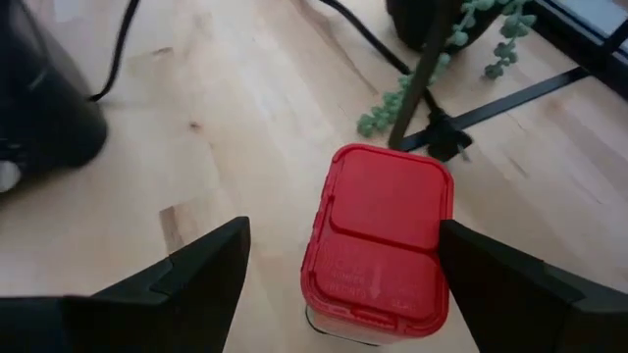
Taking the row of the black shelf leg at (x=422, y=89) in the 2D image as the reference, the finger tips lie below it.
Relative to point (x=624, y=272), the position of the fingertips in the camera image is higher.
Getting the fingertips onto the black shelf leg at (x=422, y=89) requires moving 4.7 cm right, 4.0 cm up and 8.2 cm forward.
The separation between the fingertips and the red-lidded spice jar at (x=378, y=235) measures 1.2 cm.
